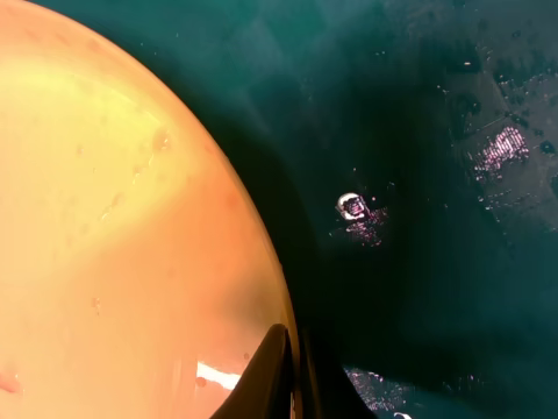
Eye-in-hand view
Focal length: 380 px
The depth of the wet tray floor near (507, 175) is 7.9 cm.
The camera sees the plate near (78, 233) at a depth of 11.2 cm.
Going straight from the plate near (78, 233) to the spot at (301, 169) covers 6.9 cm.
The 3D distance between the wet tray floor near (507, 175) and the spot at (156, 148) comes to 8.6 cm.
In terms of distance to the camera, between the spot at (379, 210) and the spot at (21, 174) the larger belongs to the spot at (21, 174).
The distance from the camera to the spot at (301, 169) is 9.4 cm.
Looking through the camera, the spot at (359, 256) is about 9.2 cm away.
